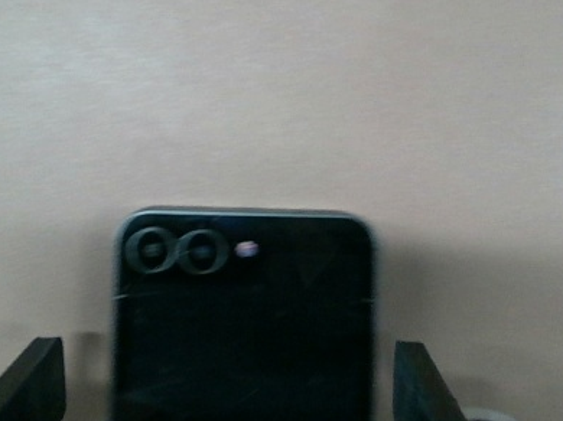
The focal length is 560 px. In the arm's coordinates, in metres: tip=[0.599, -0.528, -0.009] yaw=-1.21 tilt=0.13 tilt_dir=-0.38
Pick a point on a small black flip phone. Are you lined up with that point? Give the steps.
Small black flip phone: pixel (240, 353)
Going straight down, the gripper lands at: (230, 353)
Error right in the picture: about 0.002 m
Error up in the picture: about 0.006 m
Picture right, in the arm's axes = (cos(yaw), sin(yaw)) = (cos(-1.21), sin(-1.21)) = (0.353, -0.936)
Picture up, in the arm's axes = (-sin(yaw), cos(yaw)) = (0.936, 0.353)
Move = error right * picture right + error up * picture up = 0.002 * (0.353, -0.936) + 0.006 * (0.936, 0.353) = (0.006, 0.000) m
Target = tip + move = (0.599, -0.528) + (0.006, 0.000) = (0.605, -0.528) m
Length of the move = sqrt(0.006^2 + 0.000^2) = 0.006 m
Lined up (within 0.02 m)? 0.006 < 0.02, so yes
